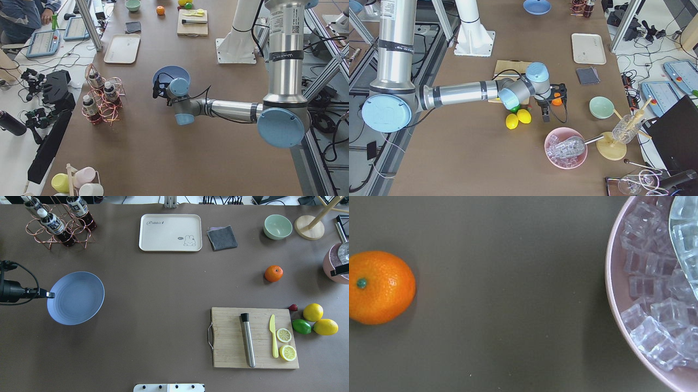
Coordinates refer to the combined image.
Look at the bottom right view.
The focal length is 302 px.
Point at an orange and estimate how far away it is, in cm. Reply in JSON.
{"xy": [375, 288], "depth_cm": 28.1}
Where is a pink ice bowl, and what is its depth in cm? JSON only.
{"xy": [654, 295], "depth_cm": 28.3}
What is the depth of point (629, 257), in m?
0.299
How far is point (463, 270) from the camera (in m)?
0.336
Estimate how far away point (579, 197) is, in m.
0.347
